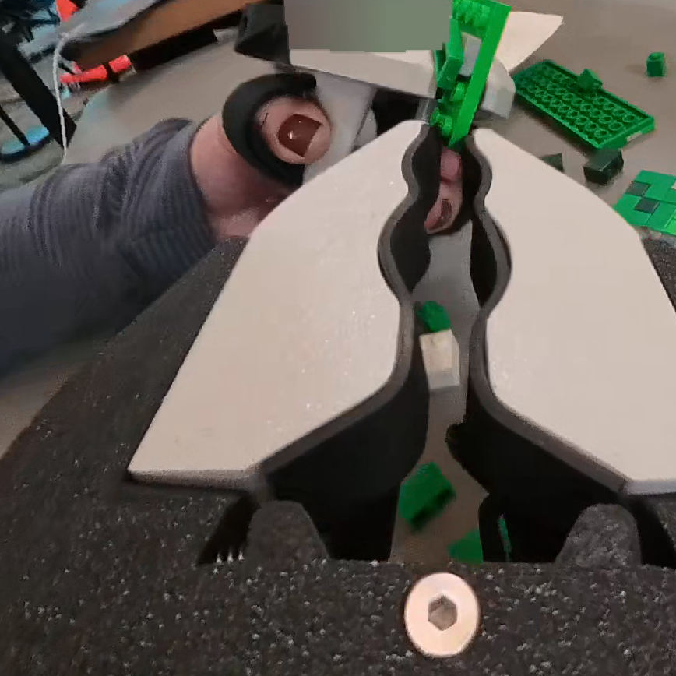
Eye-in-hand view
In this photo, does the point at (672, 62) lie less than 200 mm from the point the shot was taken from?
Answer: No.
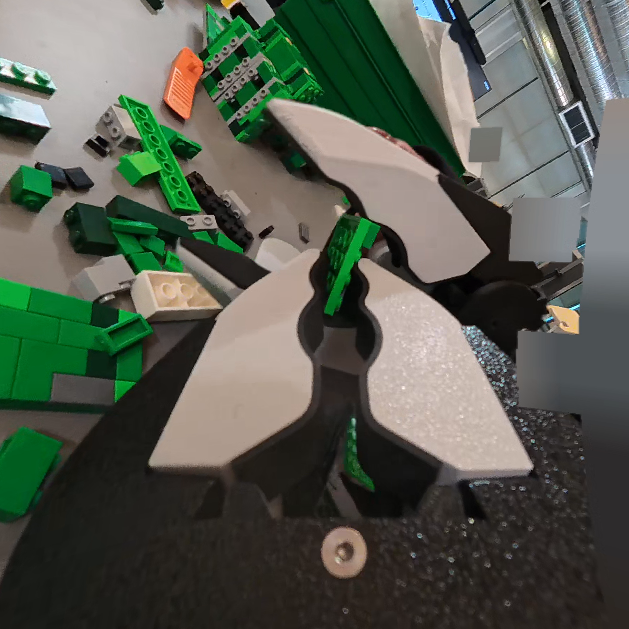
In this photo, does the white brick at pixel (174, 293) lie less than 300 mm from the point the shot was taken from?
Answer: Yes.
